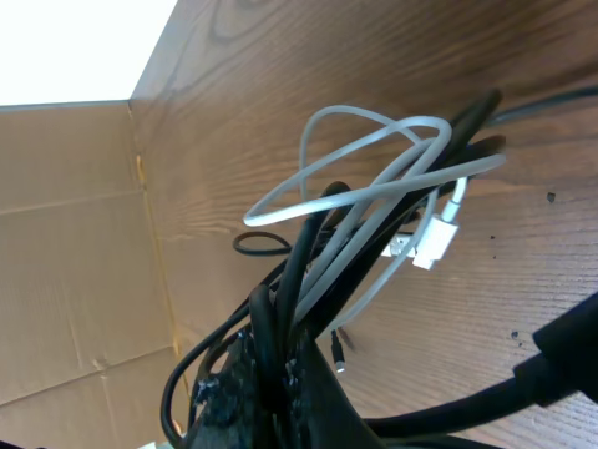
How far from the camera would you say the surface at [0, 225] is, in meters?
It's roughly 0.778 meters from the lens.
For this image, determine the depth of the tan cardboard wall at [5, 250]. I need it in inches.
The tan cardboard wall at [5, 250] sits about 30.7 inches away.
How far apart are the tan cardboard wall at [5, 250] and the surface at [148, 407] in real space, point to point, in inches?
The distance is about 18.6 inches.
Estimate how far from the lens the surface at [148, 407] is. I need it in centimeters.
It's 91.7 centimeters away.
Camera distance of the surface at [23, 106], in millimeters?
It's about 810 millimeters away.
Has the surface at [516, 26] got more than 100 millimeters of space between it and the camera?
yep
